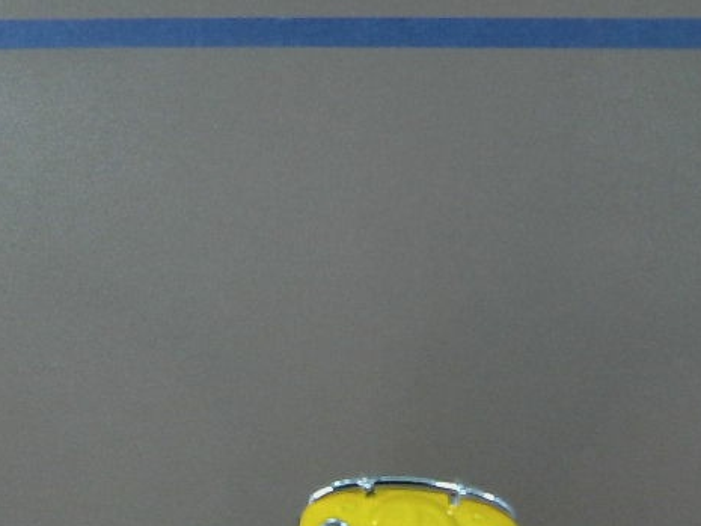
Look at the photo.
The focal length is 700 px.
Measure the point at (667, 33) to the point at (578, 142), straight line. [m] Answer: Roughly 0.045m.
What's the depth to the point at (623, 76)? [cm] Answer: Roughly 21.4cm.
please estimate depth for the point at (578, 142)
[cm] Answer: Roughly 21.2cm.
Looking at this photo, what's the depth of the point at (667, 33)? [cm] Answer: Roughly 21.5cm.
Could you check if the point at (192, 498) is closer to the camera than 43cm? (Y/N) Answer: Y.
